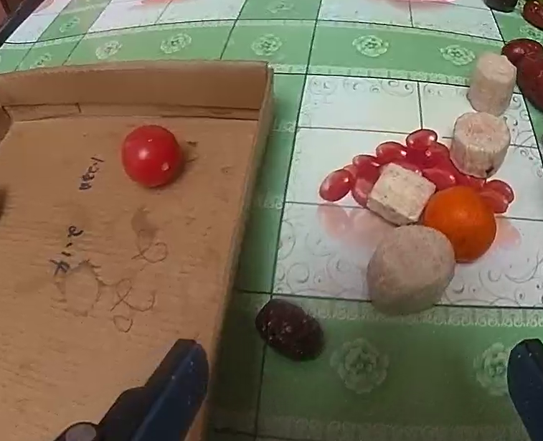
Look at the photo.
Q: depth from camera for the spot at pixel (445, 82)
In inches, please. Answer in JSON.
A: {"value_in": 9.5}
Q: depth from camera for the spot at pixel (285, 107)
In inches, please. Answer in JSON.
A: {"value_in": 9.5}
Q: depth from camera for the spot at pixel (321, 211)
In inches, please. Answer in JSON.
A: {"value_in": 8.0}
Q: depth from camera for the spot at pixel (51, 200)
In inches, please. Answer in JSON.
A: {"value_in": 8.7}
Q: depth from camera for the spot at pixel (506, 72)
In inches, please. Answer in JSON.
A: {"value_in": 7.9}
